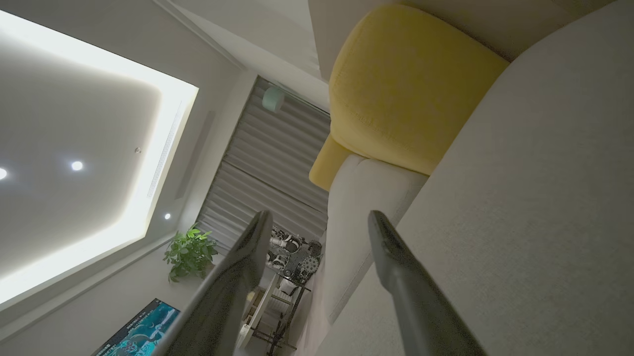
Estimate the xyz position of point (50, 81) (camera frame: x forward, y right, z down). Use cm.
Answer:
(162.9, -190.6, -83.0)

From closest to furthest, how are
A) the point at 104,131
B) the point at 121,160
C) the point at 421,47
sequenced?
the point at 421,47
the point at 104,131
the point at 121,160

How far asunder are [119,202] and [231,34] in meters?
2.336

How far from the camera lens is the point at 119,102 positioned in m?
2.229

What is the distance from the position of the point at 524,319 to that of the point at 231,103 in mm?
4203

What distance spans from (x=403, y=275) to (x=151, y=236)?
4.508 metres

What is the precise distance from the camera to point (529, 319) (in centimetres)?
18.7

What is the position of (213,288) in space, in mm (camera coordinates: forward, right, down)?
(70, -30, 26)

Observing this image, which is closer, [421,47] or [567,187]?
[567,187]

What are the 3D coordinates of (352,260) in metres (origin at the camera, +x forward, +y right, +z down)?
(0.768, 0.108, 0.196)

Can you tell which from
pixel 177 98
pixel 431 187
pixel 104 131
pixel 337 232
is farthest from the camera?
pixel 177 98

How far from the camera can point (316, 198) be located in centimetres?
396.8

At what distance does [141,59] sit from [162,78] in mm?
380

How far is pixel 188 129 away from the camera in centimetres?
326.7

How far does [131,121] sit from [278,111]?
192.6cm

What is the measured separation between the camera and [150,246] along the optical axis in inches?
142.60

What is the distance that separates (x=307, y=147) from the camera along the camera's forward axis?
3.820 m

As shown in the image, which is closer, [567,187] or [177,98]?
[567,187]

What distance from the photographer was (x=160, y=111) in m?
2.755

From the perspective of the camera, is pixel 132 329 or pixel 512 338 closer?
pixel 512 338

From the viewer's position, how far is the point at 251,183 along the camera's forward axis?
4.020 m

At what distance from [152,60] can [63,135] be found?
38.83 inches

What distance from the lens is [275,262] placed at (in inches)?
149.89
